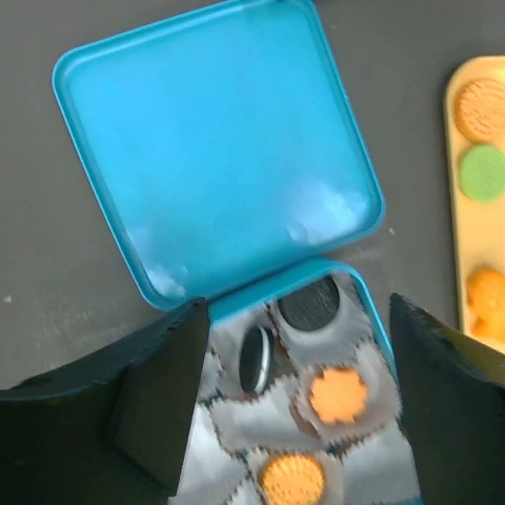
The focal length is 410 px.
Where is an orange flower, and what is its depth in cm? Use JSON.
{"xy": [337, 395], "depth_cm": 29.9}
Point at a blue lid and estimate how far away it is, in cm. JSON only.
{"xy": [216, 147], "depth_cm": 29.3}
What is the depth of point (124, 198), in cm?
28.5
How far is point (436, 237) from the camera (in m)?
0.328
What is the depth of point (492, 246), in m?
0.335
